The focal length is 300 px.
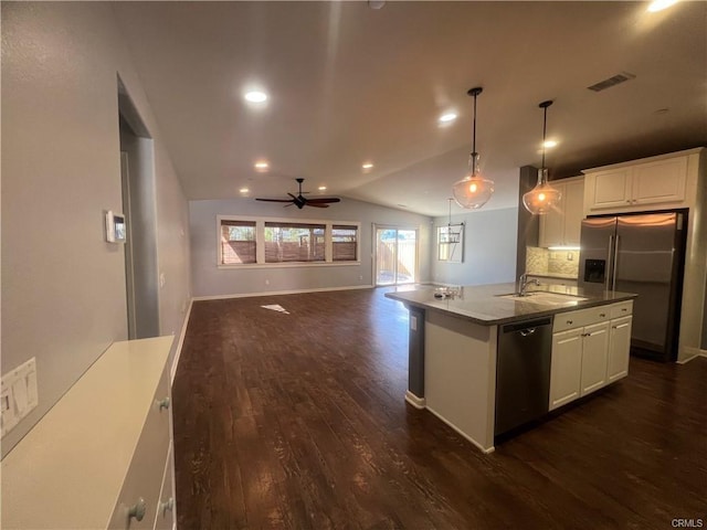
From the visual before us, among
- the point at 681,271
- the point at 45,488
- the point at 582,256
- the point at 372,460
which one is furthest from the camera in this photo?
the point at 582,256

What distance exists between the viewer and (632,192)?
3.82 m

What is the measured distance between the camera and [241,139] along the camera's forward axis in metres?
3.21

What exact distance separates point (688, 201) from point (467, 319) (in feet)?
11.5

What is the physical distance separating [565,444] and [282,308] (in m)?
5.36

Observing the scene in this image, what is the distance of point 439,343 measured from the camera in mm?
2365

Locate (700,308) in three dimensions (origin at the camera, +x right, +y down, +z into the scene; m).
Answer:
(4.31, 0.54, 3.72)

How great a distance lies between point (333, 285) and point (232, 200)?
3619 millimetres

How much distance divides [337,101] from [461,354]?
2228mm

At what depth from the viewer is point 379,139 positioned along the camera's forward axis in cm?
356

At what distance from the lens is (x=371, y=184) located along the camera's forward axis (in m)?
7.08

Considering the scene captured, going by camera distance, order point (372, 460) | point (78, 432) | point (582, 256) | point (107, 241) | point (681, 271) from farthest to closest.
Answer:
point (582, 256)
point (681, 271)
point (372, 460)
point (107, 241)
point (78, 432)

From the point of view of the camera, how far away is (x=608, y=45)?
1.97 meters

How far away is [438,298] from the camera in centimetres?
249

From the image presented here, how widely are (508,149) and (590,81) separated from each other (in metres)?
1.75

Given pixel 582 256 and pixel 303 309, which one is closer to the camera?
pixel 582 256

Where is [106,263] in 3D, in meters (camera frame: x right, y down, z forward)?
(-1.06, -0.01, 1.29)

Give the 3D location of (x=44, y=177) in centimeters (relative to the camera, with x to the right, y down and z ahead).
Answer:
(-82, -23, 79)

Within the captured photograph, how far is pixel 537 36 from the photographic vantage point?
185cm

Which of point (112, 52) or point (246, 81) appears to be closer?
point (112, 52)

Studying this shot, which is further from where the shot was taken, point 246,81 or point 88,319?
point 246,81

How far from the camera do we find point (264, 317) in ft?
18.9

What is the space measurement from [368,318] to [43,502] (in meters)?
5.21
